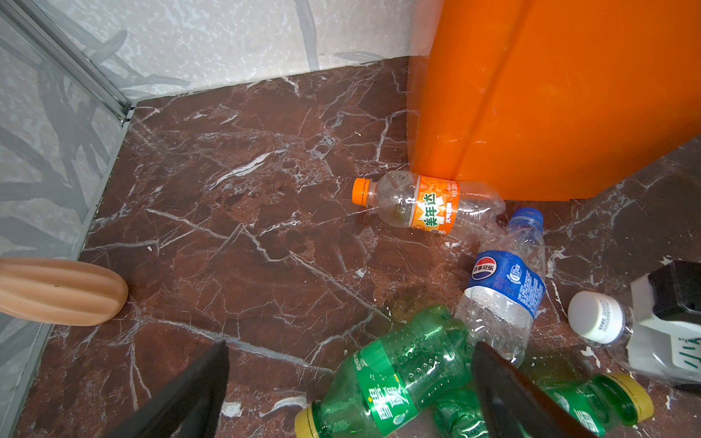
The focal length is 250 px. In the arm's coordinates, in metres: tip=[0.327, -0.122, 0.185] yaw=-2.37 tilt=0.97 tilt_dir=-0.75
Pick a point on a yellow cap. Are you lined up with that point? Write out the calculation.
Yellow cap: at (636, 393)
Spot straight below the gripper: (358, 362)
Gap right in the image ~ 0.212 m
Gap up in the image ~ -0.022 m
Image right, in the arm's axes = (cos(yaw), sin(yaw)) = (cos(-2.37), sin(-2.37)) = (-0.717, -0.697)
Image up, in the arm's axes = (-sin(yaw), cos(yaw)) = (0.697, -0.717)
Move = gap right * image right + gap up * image up = 0.212 * (-0.717, -0.697) + (-0.022) * (0.697, -0.717) = (-0.167, -0.132) m
Goal = tip + move = (0.327, -0.122) + (-0.167, -0.132) = (0.160, -0.254) m
Distance to move = sqrt((-0.167)**2 + (-0.132)**2) = 0.213 m
Lined up (within 0.02 m)? 0.213 >= 0.02, so no
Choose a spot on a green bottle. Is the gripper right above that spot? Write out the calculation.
Green bottle: at (388, 382)
Spot straight below the gripper: (358, 362)
Gap right in the image ~ 0.024 m
Gap up in the image ~ -0.013 m
Image right, in the arm's axes = (cos(yaw), sin(yaw)) = (cos(-2.37), sin(-2.37)) = (-0.717, -0.697)
Image up, in the arm's axes = (-sin(yaw), cos(yaw)) = (0.697, -0.717)
Move = gap right * image right + gap up * image up = 0.024 * (-0.717, -0.697) + (-0.013) * (0.697, -0.717) = (-0.026, -0.007) m
Goal = tip + move = (0.327, -0.122) + (-0.026, -0.007) = (0.301, -0.129) m
Distance to move = sqrt((-0.026)**2 + (-0.007)**2) = 0.027 m
Lined up (within 0.02 m)? 0.027 >= 0.02, so no
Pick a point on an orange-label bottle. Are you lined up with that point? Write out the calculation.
Orange-label bottle: at (436, 192)
Spot straight below the gripper: (358, 362)
Gap right in the image ~ 0.086 m
Gap up in the image ~ 0.143 m
Image right, in the arm's axes = (cos(yaw), sin(yaw)) = (cos(-2.37), sin(-2.37)) = (-0.717, -0.697)
Image up, in the arm's axes = (-sin(yaw), cos(yaw)) = (0.697, -0.717)
Move = gap right * image right + gap up * image up = 0.086 * (-0.717, -0.697) + 0.143 * (0.697, -0.717) = (0.038, -0.162) m
Goal = tip + move = (0.327, -0.122) + (0.038, -0.162) = (0.365, -0.284) m
Distance to move = sqrt(0.038**2 + (-0.162)**2) = 0.166 m
Lined up (within 0.02 m)? 0.166 >= 0.02, so no
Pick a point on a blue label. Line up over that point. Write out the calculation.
Blue label: at (502, 272)
Spot straight below the gripper: (358, 362)
Gap right in the image ~ 0.136 m
Gap up in the image ~ 0.067 m
Image right, in the arm's axes = (cos(yaw), sin(yaw)) = (cos(-2.37), sin(-2.37)) = (-0.717, -0.697)
Image up, in the arm's axes = (-sin(yaw), cos(yaw)) = (0.697, -0.717)
Move = gap right * image right + gap up * image up = 0.136 * (-0.717, -0.697) + 0.067 * (0.697, -0.717) = (-0.051, -0.143) m
Goal = tip + move = (0.327, -0.122) + (-0.051, -0.143) = (0.276, -0.265) m
Distance to move = sqrt((-0.051)**2 + (-0.143)**2) = 0.152 m
Already lined up (within 0.02 m)? 0.152 >= 0.02, so no
